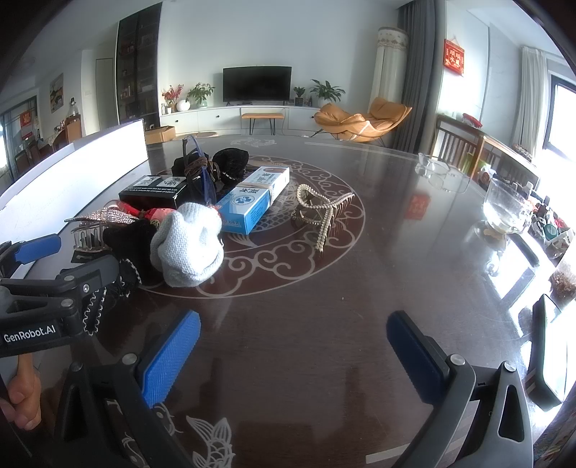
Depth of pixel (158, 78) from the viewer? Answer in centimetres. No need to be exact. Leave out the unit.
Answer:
205
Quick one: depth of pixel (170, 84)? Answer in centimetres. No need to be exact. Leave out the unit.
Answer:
225
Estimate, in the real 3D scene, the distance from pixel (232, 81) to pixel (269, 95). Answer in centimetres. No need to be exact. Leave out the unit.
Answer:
57
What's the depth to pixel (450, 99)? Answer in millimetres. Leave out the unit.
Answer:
1675
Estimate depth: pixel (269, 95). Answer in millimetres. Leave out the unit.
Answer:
2522
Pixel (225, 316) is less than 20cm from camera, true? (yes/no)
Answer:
Yes.
